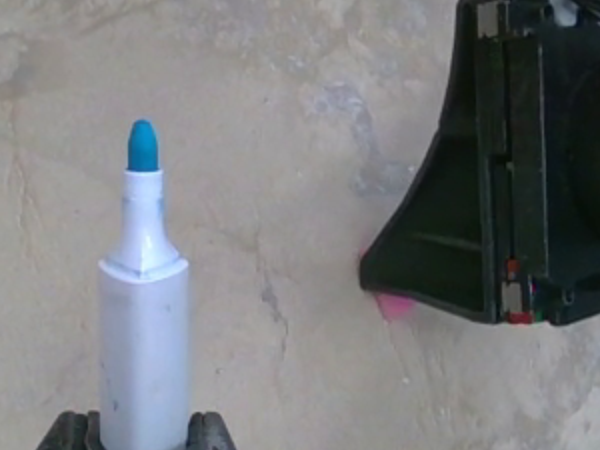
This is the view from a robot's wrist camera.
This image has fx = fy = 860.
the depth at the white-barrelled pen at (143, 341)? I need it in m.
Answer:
0.112 m.
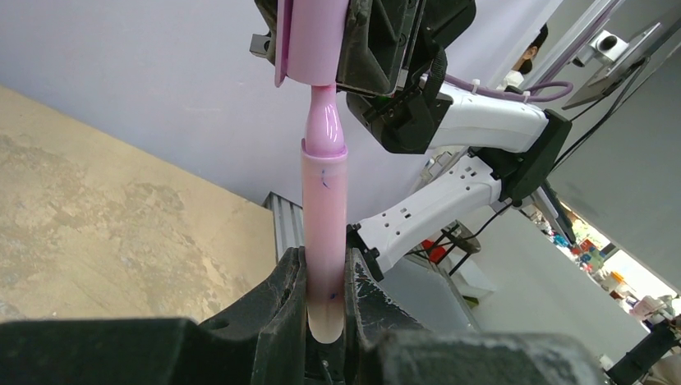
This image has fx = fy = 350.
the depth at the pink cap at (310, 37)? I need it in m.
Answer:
0.092 m.
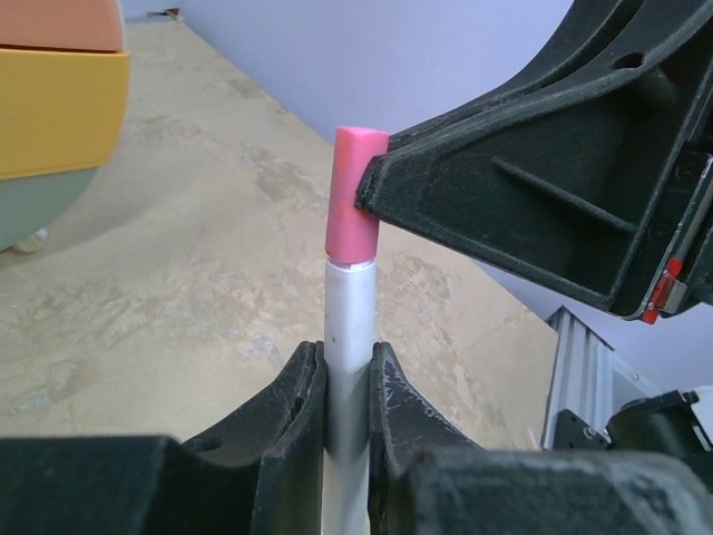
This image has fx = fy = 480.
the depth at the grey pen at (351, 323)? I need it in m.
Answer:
0.117 m.
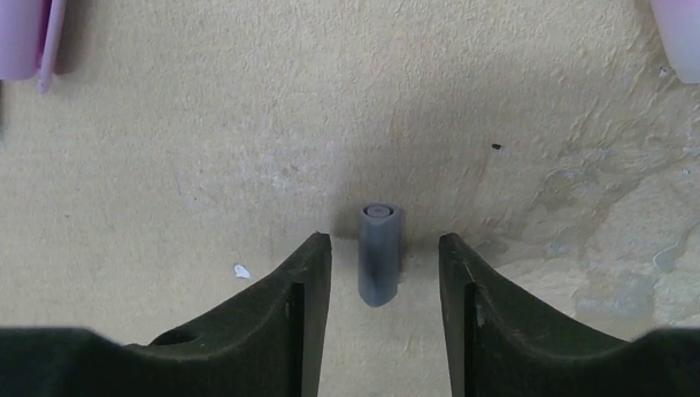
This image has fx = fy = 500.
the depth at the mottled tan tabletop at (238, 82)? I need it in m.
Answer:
0.143 m.
